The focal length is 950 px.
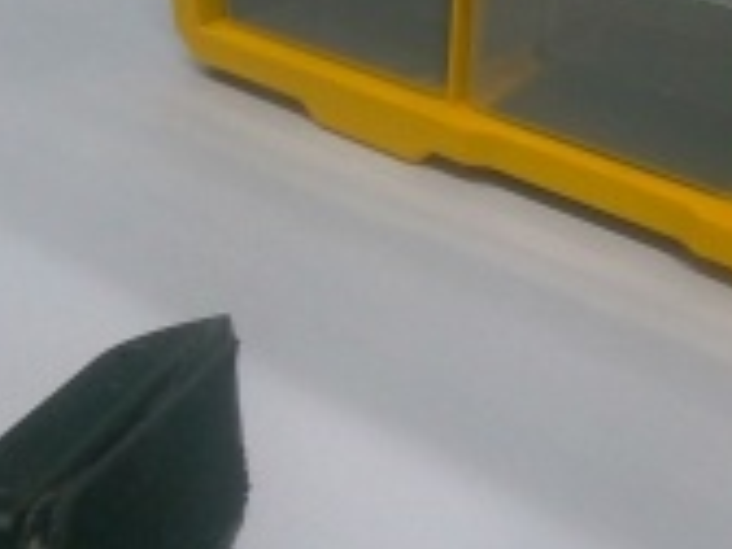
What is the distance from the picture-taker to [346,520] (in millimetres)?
233

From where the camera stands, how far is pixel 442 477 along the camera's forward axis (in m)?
0.243

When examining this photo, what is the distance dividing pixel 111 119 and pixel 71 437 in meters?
0.342

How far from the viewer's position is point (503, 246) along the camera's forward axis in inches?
12.94

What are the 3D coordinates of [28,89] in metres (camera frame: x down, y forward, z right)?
(-0.075, 0.422, -0.135)

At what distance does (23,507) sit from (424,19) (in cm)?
30.9

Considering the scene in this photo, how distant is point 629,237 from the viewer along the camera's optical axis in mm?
333

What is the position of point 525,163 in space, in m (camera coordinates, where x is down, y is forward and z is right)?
(-0.040, 0.343, 0.058)

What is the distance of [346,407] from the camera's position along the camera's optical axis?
10.43 inches

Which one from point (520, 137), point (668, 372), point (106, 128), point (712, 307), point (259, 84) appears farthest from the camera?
point (259, 84)

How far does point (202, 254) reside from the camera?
324mm

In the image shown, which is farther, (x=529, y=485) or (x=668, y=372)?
(x=668, y=372)

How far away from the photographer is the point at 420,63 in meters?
0.361

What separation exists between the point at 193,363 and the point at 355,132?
0.997 ft

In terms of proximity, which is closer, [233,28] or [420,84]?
[420,84]

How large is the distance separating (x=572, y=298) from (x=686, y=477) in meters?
0.080

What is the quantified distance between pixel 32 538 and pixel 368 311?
9.24 inches

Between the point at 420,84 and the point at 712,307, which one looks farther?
the point at 420,84

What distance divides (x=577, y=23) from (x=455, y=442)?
0.150 m

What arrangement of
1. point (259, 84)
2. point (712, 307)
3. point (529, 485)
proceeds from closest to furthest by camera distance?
point (529, 485) → point (712, 307) → point (259, 84)

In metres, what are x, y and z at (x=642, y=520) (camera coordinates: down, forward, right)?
(0.062, 0.229, 0.070)

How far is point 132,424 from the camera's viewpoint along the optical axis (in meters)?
0.078

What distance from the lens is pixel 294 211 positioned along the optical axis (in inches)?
13.66
